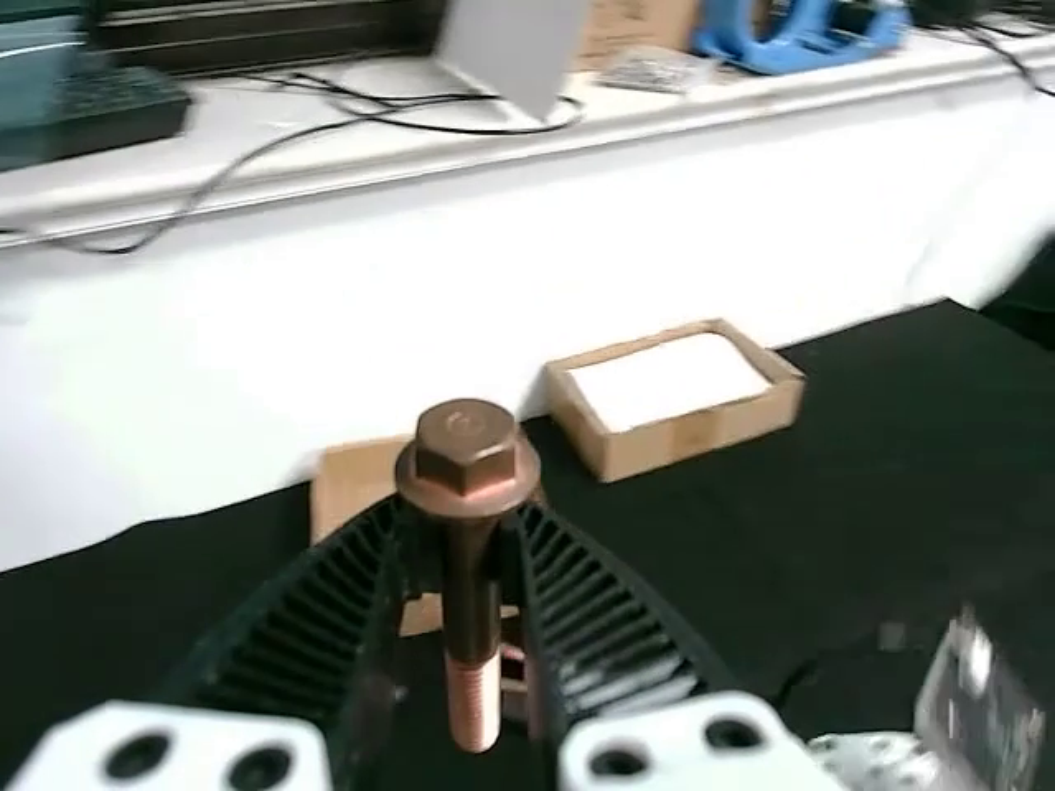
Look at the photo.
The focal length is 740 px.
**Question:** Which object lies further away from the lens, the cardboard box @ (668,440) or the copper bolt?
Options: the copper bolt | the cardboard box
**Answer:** the cardboard box

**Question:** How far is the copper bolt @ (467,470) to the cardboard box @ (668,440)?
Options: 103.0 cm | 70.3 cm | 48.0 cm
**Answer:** 48.0 cm

